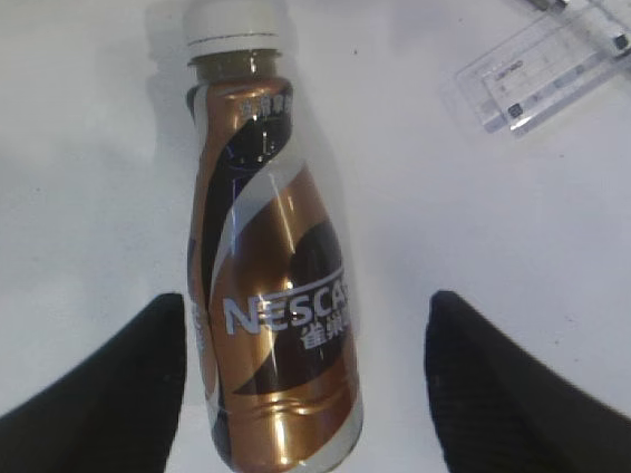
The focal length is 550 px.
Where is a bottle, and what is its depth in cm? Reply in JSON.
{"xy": [265, 266], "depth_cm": 17.6}
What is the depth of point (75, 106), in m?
0.215
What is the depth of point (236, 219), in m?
0.177
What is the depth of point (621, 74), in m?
0.231
